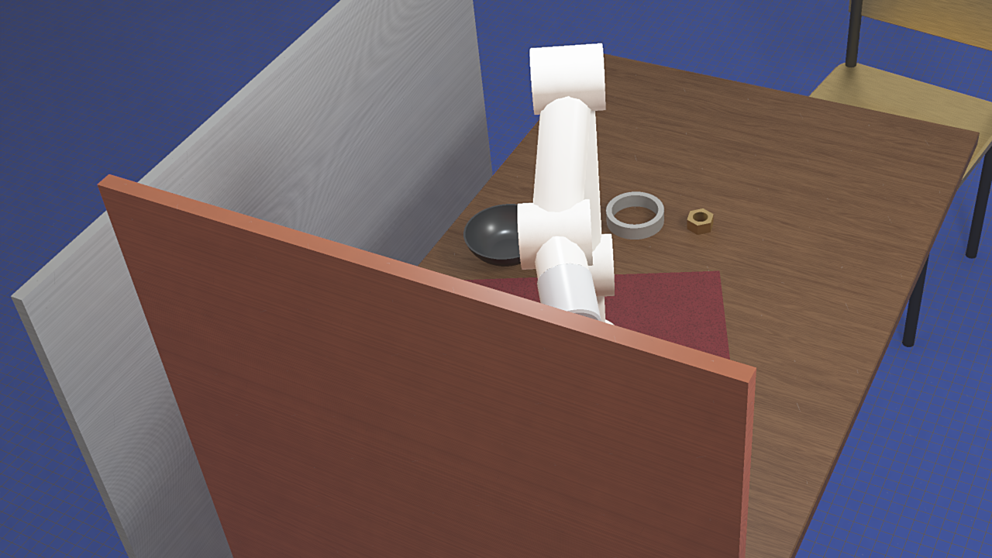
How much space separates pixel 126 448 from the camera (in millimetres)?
2058

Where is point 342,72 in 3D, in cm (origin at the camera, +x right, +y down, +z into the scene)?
(-26.7, -35.9, 231.7)

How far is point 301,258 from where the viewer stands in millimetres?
1365

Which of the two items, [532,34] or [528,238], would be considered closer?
[528,238]

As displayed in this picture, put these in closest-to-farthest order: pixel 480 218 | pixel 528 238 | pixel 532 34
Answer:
pixel 528 238 → pixel 480 218 → pixel 532 34

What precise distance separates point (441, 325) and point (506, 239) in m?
0.87

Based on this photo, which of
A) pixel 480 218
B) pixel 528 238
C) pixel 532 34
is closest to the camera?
pixel 528 238

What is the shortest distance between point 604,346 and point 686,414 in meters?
0.10

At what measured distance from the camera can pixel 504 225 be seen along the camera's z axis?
2.19 meters

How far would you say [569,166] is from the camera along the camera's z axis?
1.71 m

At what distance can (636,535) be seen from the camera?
1390mm

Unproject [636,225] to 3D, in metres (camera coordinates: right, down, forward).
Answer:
(0.227, -0.086, 2.150)

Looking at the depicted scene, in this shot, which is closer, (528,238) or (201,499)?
(528,238)

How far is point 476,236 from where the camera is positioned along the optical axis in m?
2.17

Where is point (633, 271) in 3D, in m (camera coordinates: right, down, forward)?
(0.217, -0.012, 2.105)

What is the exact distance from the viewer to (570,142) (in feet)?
5.61

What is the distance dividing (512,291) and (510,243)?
0.11 meters

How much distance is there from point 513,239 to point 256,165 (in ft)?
1.42

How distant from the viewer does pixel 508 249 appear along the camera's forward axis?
2.17 m

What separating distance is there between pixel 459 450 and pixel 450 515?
0.430 feet

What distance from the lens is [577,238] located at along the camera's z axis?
169.7 cm

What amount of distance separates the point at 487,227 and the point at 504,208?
0.04m
